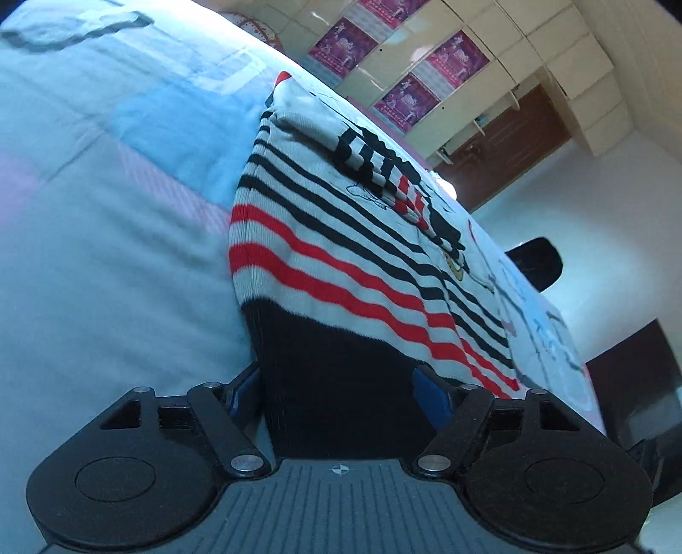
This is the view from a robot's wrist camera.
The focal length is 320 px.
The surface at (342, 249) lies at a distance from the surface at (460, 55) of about 288 centimetres.
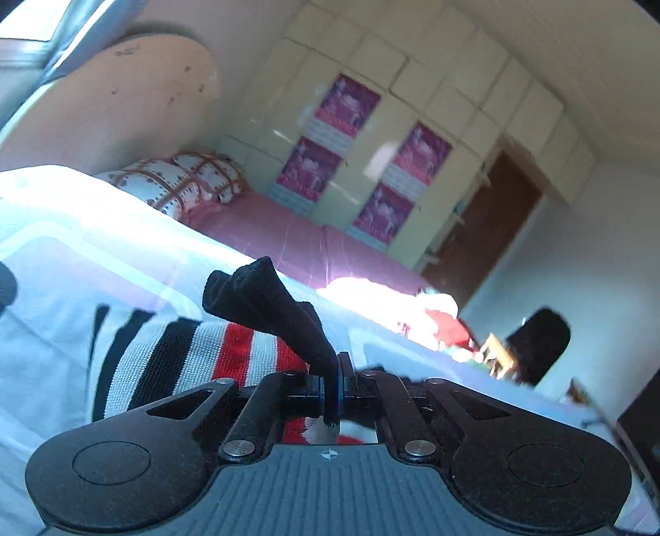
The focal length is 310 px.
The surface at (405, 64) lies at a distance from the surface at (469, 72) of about 60 centimetres.
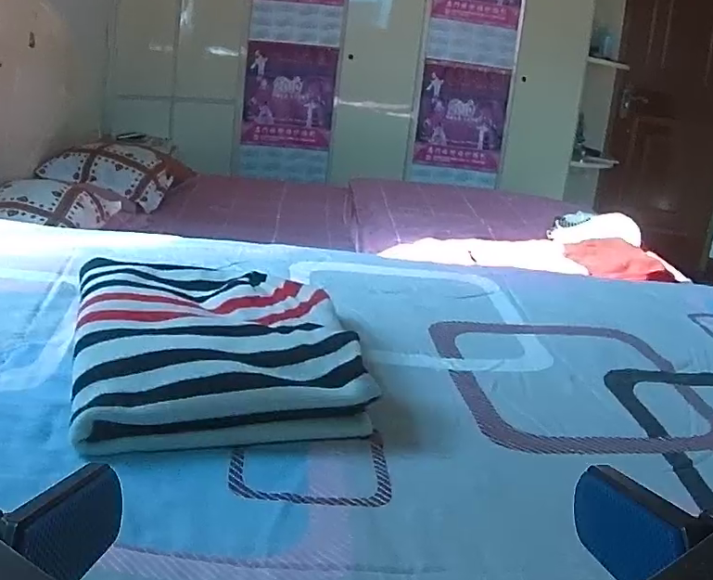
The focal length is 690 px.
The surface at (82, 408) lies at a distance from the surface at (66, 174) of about 177 centimetres.
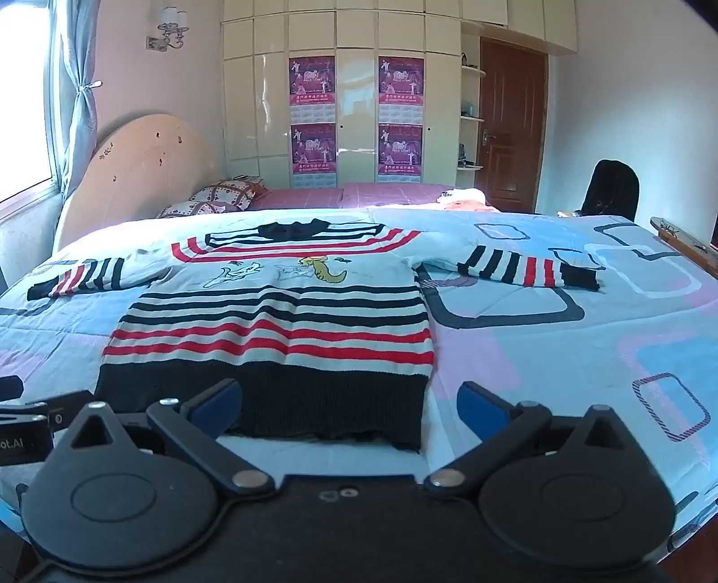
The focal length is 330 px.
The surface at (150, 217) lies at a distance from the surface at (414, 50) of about 248 centimetres.
